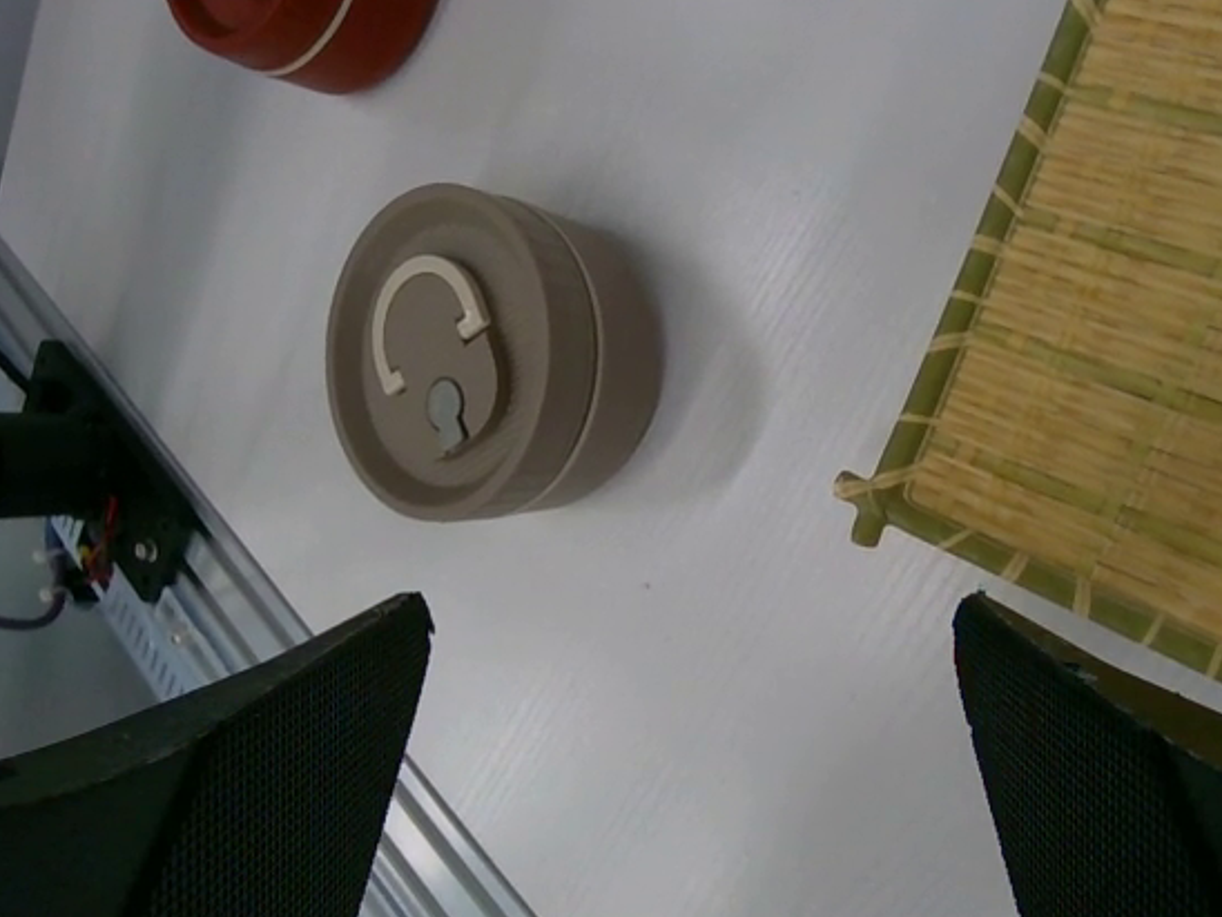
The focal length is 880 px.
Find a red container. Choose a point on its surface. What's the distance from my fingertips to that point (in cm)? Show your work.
Where the fingertips would meet: at (684, 610), depth ≈ 14.9 cm
Red container: at (328, 21), depth ≈ 34.8 cm
Ahead = object depth − fingertip depth = 34.8 − 14.9 = 19.9 cm
Right of the fingertips ≈ -14.8 cm
Down from the fingertips ≈ -20.9 cm
Straight-line distance = √(ahead² + right² + down²) = √(19.9² + (-14.8)² + (-20.9)²) = 32.4 cm
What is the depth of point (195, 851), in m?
0.083
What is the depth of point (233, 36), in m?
0.352
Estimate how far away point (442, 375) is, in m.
0.298
